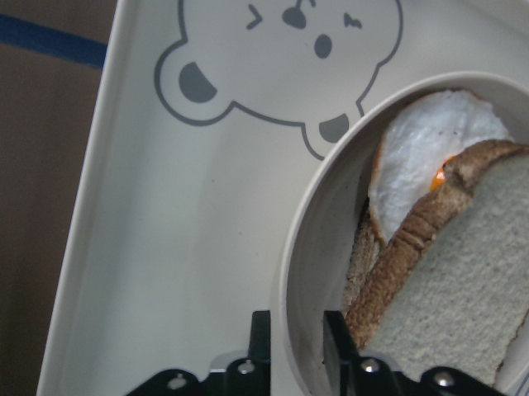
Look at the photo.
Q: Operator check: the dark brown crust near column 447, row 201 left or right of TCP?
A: Right.
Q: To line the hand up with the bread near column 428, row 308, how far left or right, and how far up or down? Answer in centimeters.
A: Right by 6.4 centimeters, up by 0.3 centimeters.
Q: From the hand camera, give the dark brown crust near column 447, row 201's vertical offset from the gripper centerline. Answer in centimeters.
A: Up by 5.7 centimeters.
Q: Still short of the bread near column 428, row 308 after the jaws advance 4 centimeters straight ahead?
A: No.
